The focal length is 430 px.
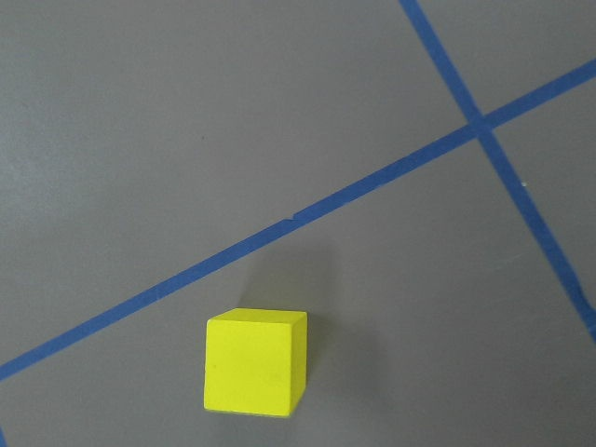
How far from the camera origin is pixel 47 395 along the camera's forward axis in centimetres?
31.3

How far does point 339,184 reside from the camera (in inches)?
11.19

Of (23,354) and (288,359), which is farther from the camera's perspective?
(23,354)

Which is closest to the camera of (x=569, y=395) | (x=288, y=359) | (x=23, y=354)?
(x=288, y=359)

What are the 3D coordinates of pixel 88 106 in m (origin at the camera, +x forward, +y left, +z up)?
(0.318, 0.154, 0.087)

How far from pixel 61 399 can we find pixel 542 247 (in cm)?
34.1

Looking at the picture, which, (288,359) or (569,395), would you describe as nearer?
(288,359)

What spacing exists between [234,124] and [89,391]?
0.706ft

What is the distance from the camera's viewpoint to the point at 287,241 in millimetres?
288

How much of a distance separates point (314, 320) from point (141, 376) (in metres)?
0.129

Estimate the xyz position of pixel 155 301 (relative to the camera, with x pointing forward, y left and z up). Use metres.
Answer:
(0.302, 0.099, -0.053)

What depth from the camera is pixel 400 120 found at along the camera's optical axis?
0.279 metres

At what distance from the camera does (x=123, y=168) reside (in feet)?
1.019

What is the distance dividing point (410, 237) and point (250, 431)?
16.5 centimetres

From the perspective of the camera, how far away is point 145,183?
0.307m

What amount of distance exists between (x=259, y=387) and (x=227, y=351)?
2.6cm

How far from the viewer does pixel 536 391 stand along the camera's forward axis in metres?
0.258

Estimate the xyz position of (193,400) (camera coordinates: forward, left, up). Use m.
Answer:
(0.294, 0.071, -0.120)

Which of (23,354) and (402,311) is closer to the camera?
(402,311)

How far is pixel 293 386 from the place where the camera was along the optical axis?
241 mm

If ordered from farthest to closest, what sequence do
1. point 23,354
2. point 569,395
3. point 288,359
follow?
point 23,354 → point 569,395 → point 288,359

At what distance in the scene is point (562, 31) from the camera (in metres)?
0.265

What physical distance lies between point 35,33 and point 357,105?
9.93 inches
